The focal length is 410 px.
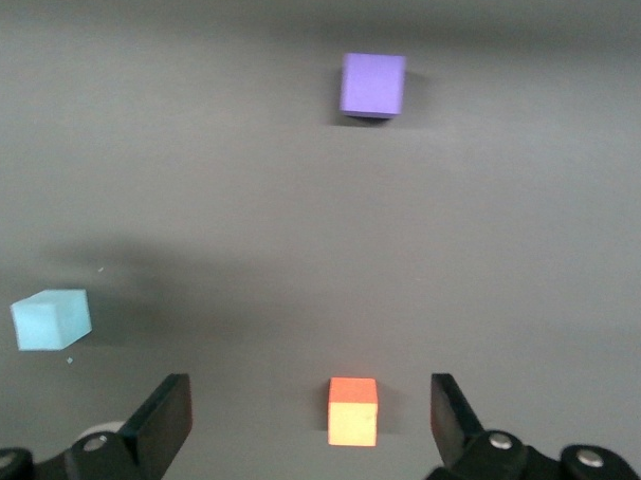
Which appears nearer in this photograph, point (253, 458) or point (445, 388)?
point (445, 388)

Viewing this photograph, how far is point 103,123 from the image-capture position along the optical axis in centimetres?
52.7

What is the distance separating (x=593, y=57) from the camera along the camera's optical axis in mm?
474

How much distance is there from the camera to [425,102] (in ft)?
1.630

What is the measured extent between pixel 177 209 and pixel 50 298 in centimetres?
20.5

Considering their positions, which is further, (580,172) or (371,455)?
(371,455)

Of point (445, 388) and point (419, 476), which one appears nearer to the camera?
point (445, 388)

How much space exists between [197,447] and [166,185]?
0.392m

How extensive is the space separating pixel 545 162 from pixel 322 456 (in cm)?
51.3

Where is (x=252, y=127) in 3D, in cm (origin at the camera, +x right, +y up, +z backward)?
(-8.5, 14.1, -51.6)

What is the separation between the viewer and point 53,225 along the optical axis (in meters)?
0.560

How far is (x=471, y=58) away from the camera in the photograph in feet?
1.587

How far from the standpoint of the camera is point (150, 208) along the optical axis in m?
0.546

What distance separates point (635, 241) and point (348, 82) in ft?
1.368

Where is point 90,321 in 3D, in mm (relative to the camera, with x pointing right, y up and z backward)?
(-327, -117, -585)

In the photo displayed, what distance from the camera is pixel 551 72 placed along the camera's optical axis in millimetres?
481

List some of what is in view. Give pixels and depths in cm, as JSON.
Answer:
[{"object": "blue block", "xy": [52, 318], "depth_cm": 52.2}]

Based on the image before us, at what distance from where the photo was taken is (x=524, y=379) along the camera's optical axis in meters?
0.559
